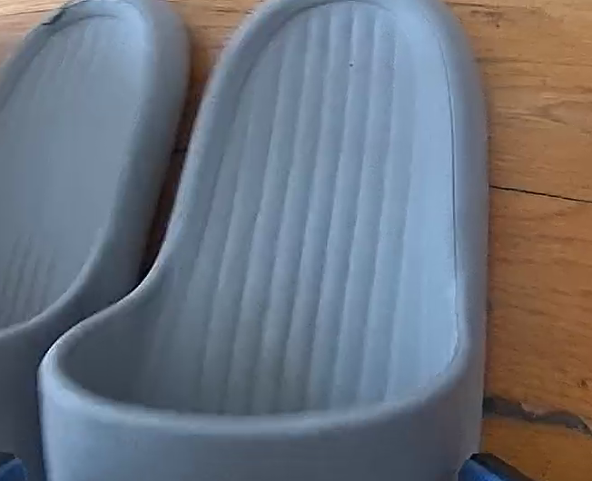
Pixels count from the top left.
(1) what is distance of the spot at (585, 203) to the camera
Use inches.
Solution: Approximately 6.8 inches.
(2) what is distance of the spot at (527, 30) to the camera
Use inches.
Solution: Approximately 7.6 inches.
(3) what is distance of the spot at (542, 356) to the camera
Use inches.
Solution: Approximately 6.4 inches.
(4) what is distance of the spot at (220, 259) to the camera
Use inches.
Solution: Approximately 6.2 inches.
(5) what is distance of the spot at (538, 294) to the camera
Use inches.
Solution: Approximately 6.7 inches.
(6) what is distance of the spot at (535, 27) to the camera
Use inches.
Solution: Approximately 7.5 inches.
